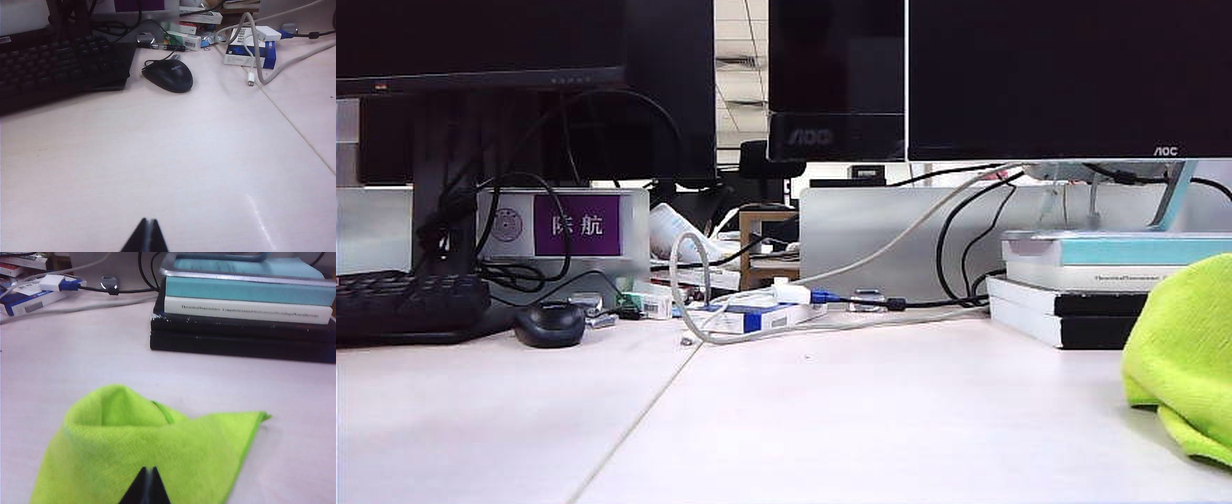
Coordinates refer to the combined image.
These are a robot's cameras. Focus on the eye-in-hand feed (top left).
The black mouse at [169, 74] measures 5.8 cm across.
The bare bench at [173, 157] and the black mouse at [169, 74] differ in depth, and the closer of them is the bare bench.
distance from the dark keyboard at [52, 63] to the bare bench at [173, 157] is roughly 27.1 cm
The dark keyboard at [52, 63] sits 39.8 cm from the camera.
